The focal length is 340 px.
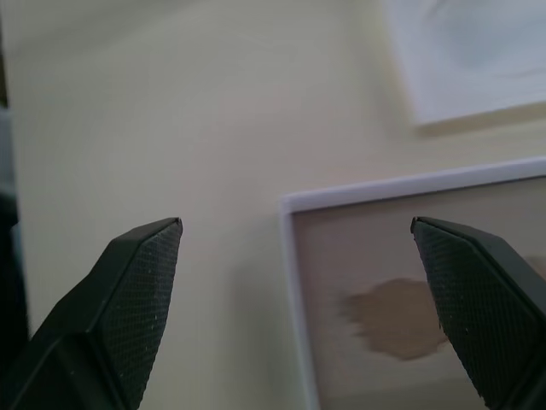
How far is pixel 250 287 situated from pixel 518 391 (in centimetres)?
8.9

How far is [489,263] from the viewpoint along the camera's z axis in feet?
0.222

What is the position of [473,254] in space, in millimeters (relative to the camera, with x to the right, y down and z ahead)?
(44, 11, 72)

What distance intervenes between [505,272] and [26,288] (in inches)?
6.66

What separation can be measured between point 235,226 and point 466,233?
0.283ft

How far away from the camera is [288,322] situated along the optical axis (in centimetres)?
13.0

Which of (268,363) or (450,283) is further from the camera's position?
(268,363)

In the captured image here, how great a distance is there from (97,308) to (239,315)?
0.253 ft

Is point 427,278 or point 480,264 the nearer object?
point 480,264

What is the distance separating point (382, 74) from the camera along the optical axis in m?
0.167

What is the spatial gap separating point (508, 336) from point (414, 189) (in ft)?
0.300

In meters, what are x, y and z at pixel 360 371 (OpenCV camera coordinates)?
(0.034, 0.063, 0.125)

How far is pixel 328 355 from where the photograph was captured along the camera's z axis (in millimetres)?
127

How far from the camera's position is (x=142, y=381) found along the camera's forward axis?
7.1cm

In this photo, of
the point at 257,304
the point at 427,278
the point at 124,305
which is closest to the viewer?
the point at 124,305

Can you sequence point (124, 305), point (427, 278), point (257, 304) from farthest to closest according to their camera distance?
point (257, 304), point (427, 278), point (124, 305)

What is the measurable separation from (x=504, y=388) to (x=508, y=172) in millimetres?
117

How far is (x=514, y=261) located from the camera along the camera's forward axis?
0.222ft

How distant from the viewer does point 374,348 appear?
0.418 feet

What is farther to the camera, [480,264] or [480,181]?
[480,181]

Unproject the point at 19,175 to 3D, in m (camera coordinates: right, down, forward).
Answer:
(-0.120, -0.014, 0.161)

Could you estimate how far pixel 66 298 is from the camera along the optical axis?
61 millimetres

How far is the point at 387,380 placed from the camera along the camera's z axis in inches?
4.86
